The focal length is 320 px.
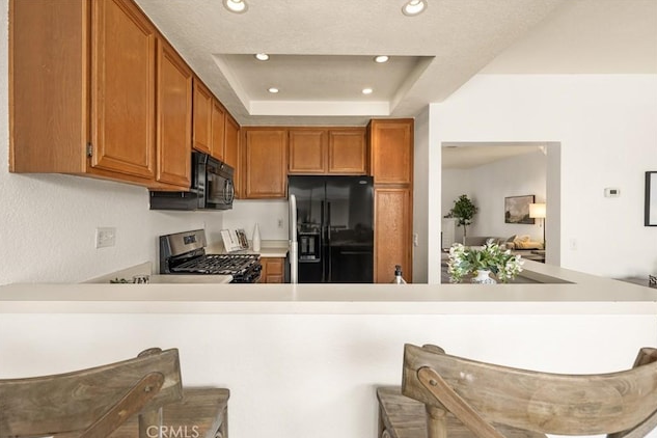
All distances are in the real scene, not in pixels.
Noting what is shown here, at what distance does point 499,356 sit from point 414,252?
7.84ft

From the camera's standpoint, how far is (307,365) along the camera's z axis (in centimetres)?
108

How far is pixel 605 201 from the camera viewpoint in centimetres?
293

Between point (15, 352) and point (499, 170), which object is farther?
point (499, 170)

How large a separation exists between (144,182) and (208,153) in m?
1.00

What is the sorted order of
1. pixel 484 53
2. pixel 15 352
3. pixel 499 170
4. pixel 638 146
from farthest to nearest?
pixel 499 170 → pixel 638 146 → pixel 484 53 → pixel 15 352

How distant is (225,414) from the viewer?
100cm

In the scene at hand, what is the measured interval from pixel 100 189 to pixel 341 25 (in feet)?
5.20

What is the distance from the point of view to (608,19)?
207 centimetres

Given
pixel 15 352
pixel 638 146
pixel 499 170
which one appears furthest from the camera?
pixel 499 170

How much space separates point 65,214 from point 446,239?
8533 mm

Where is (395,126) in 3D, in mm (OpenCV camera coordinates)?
(749, -1031, 3513)

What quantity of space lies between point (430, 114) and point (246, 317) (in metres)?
2.65

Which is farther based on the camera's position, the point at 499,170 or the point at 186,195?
the point at 499,170

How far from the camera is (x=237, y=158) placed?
3.71 metres

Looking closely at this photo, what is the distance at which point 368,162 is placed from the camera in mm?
3686

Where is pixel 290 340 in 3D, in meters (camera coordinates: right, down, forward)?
(-0.13, 0.42, 1.08)

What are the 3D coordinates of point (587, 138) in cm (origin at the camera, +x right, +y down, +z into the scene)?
(240, -74, 293)

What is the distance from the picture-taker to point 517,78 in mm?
2931

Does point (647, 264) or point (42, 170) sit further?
point (647, 264)

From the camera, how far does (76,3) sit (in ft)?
3.88

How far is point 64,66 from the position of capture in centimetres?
117

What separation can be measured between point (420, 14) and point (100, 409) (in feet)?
6.36
